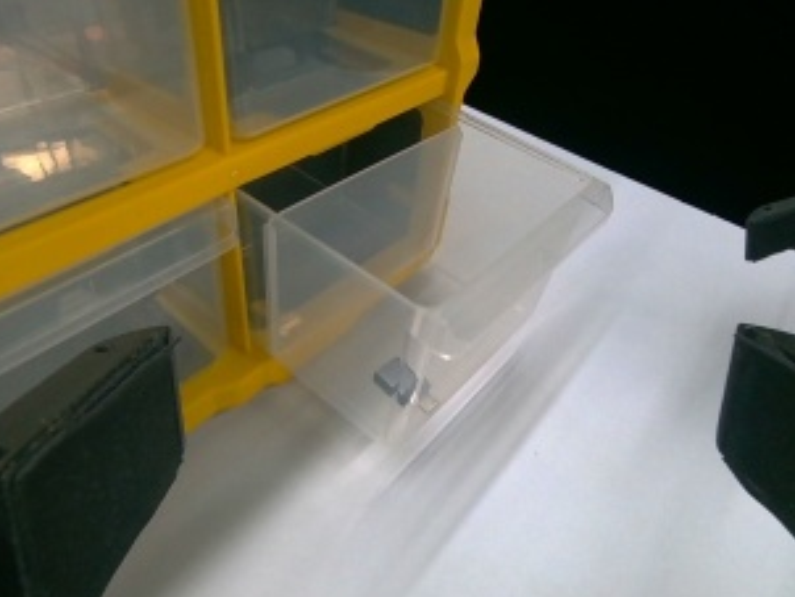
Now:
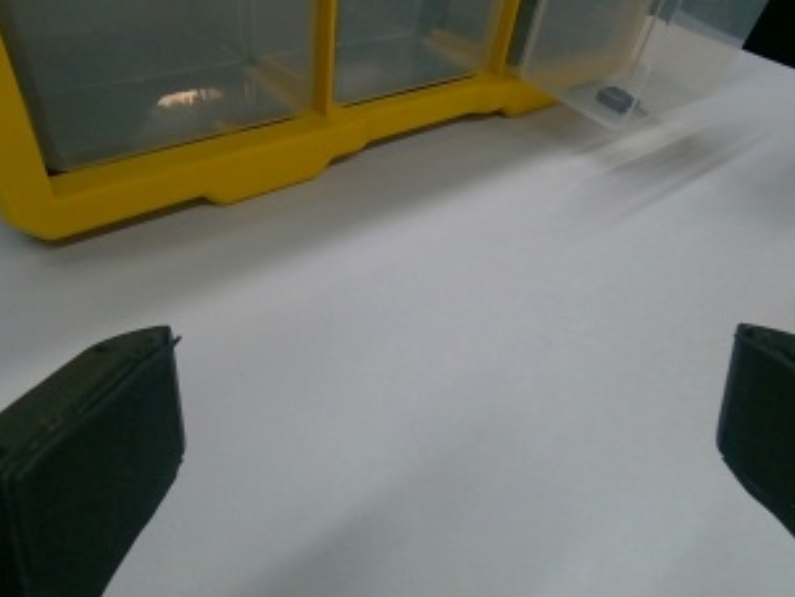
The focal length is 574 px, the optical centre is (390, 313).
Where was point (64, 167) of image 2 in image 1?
out of view
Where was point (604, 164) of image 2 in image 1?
[397, 457]
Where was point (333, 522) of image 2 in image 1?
out of view
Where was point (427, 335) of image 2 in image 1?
out of view
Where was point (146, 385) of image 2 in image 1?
on the gripper
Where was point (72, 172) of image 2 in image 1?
out of view
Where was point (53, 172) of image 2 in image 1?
out of view
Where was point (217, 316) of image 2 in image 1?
out of view
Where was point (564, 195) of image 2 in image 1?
[335, 555]
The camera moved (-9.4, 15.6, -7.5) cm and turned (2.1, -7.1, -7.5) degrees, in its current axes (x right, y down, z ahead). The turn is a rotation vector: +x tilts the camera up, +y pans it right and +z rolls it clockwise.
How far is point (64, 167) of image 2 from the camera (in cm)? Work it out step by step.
Match in image 1: out of view, so can't triangulate
Depth by eye ≈ 20.3 cm
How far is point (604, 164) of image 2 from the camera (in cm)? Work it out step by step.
Match in image 1: (397, 457)
Lens distortion: small
With the camera's turn undone = (397, 457) rotated by (-2.1, 7.1, 7.5) degrees = (448, 485)
Shift in y = 485 - 164 = 321 px
Pixels from centre = 485 - 313 = 172 px
Depth = (focal length * move down - pixels from centre * move ahead) / shift = (574 * 15.6 - 172 * (-7.5)) / 321 = (8954.4 - (-1290)) / 321 = 10244.4 / 321 = 31.9 cm
